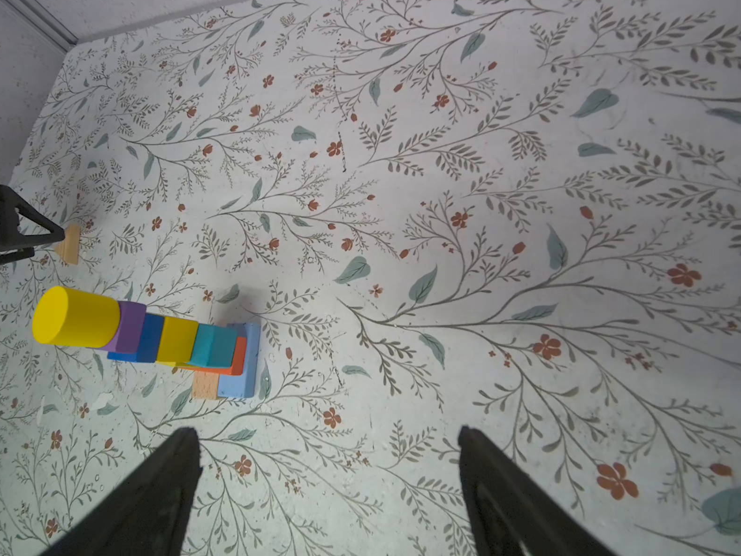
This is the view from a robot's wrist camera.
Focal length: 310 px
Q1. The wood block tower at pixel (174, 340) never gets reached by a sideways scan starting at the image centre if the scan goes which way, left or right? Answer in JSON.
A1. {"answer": "right"}

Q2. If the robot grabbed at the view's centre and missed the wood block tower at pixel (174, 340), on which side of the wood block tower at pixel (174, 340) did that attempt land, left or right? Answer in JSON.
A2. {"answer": "right"}

